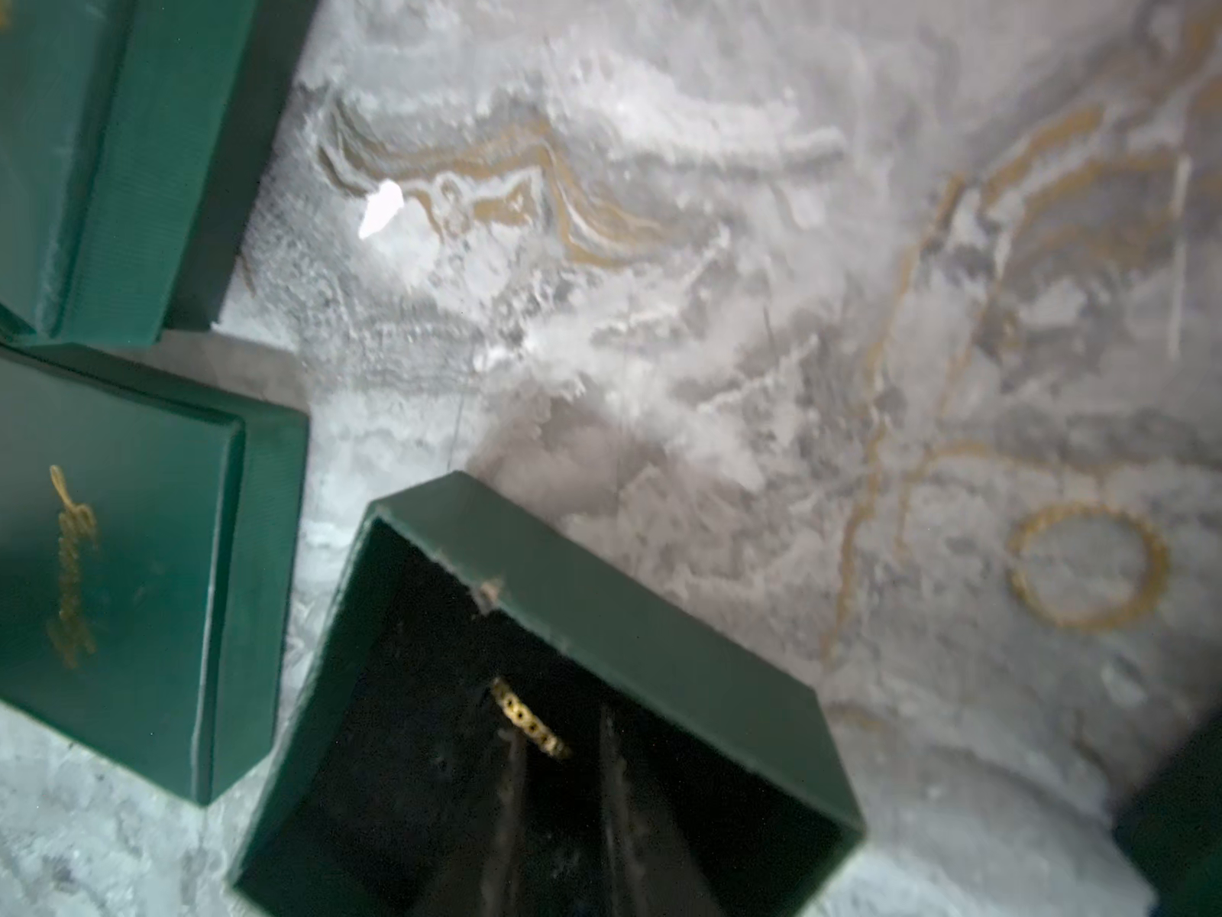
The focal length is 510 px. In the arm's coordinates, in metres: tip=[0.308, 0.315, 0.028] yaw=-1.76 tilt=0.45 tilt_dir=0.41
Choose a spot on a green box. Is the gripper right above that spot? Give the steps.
Green box: pixel (127, 479)
Where the gripper would land: (591, 698)
Error right in the picture ≈ -0.095 m
Error up in the picture ≈ 0.043 m
Picture right, in the arm's axes = (cos(yaw), sin(yaw)) = (cos(-1.76), sin(-1.76)) = (-0.188, -0.982)
Picture up, in the arm's axes = (-sin(yaw), cos(yaw)) = (0.982, -0.188)
Move = error right · picture right + error up · picture up = -0.095 · (-0.188, -0.982) + 0.043 · (0.982, -0.188) = (0.060, 0.085) m
New position = tip + move = (0.308, 0.315) + (0.060, 0.085) = (0.368, 0.400) m
Distance to move = √(0.060² + 0.085²) = 0.104 m
Lined up (within 0.02 m)? 0.104 ≥ 0.02, so no
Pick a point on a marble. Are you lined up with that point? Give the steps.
Marble: pixel (805, 284)
Where the gripper would land: (591, 698)
Error right in the picture ≈ 0.039 m
Error up in the picture ≈ 0.079 m
Picture right, in the arm's axes = (cos(yaw), sin(yaw)) = (cos(-1.76), sin(-1.76)) = (-0.188, -0.982)
Picture up, in the arm's axes = (-sin(yaw), cos(yaw)) = (0.982, -0.188)
Move = error right · picture right + error up · picture up = 0.039 · (-0.188, -0.982) + 0.079 · (0.982, -0.188) = (0.070, -0.053) m
New position = tip + move = (0.308, 0.315) + (0.070, -0.053) = (0.378, 0.262) m
Distance to move = √(0.070² + (-0.053)²) = 0.088 m
Lined up (within 0.02 m)? 0.088 ≥ 0.02, so no
